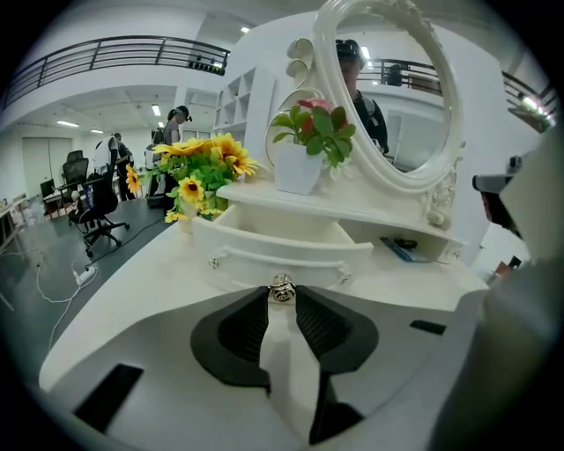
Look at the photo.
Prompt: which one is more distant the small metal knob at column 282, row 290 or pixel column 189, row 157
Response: pixel column 189, row 157

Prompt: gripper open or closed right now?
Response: The gripper is nearly closed, with its jaws around the drawer's middle knob.

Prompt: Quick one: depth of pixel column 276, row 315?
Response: 12.8 cm

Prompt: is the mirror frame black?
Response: No, it's white

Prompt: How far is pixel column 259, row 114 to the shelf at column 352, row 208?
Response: 143.3 cm

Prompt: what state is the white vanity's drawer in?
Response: Pulled open

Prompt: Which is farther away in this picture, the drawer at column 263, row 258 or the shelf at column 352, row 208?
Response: the shelf

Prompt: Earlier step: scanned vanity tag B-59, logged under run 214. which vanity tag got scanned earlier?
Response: B-59

